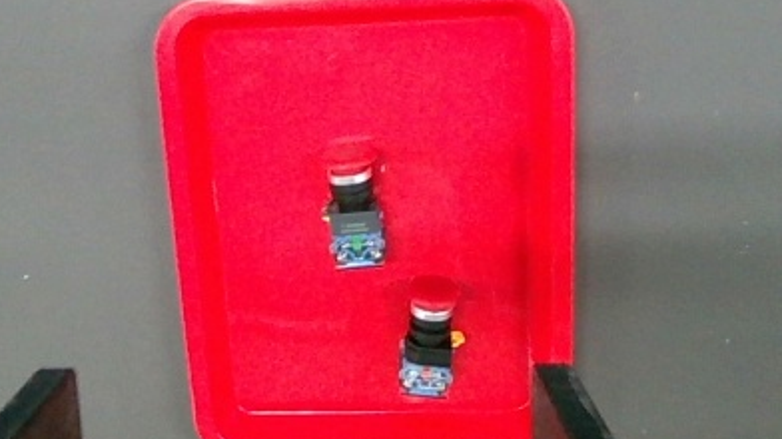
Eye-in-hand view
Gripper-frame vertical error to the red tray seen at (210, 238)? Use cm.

Down by 5 centimetres

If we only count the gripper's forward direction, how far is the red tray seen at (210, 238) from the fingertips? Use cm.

38 centimetres

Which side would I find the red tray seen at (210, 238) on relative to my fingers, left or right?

Left

